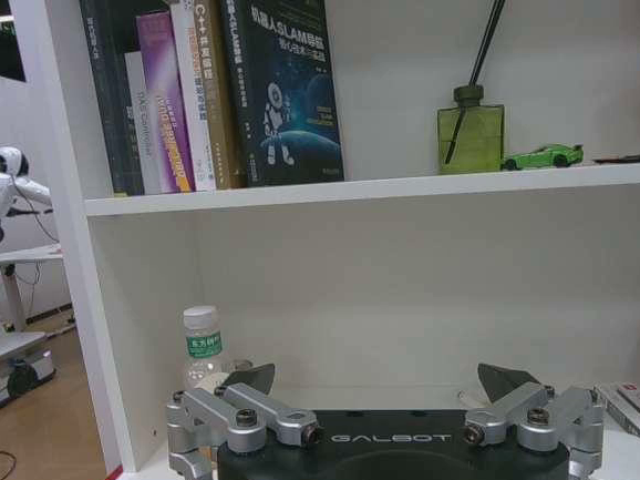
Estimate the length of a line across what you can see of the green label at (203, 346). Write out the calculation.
Actual size: about 3.9 cm
Edge pixels: (187, 349), (221, 343)
Size in the image = sqrt((221 - 187)^2 + (349 - 343)^2) = 35 px
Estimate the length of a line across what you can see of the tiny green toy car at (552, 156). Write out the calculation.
Actual size: about 7.6 cm
Edge pixels: (507, 159), (583, 154)
Size in the image = sqrt((583 - 507)^2 + (159 - 154)^2) = 76 px
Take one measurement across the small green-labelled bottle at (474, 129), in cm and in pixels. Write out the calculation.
Actual size: about 9.0 cm
Edge pixels: (437, 129), (503, 129)
Size in the image = 503 - 437 = 66 px
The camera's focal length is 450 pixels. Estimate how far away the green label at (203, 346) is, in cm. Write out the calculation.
Depth = focal length * actual size / size in the image = 450 * 3.9 / 35 = 50.1 cm
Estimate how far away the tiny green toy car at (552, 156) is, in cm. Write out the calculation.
Depth = focal length * actual size / size in the image = 450 * 7.6 / 76 = 45.0 cm
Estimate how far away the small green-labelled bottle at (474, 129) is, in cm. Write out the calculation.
Depth = focal length * actual size / size in the image = 450 * 9.0 / 66 = 61.4 cm
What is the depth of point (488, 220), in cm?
67.9
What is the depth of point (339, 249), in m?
0.715
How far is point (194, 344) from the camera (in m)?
0.534
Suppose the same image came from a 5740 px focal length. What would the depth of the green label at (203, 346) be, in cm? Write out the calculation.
Depth = focal length * actual size / size in the image = 5740 * 3.9 / 35 = 639.6 cm
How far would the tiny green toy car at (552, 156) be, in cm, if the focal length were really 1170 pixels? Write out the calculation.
Depth = focal length * actual size / size in the image = 1170 * 7.6 / 76 = 117.0 cm
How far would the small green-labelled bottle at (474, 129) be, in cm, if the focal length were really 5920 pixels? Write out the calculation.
Depth = focal length * actual size / size in the image = 5920 * 9.0 / 66 = 807.3 cm
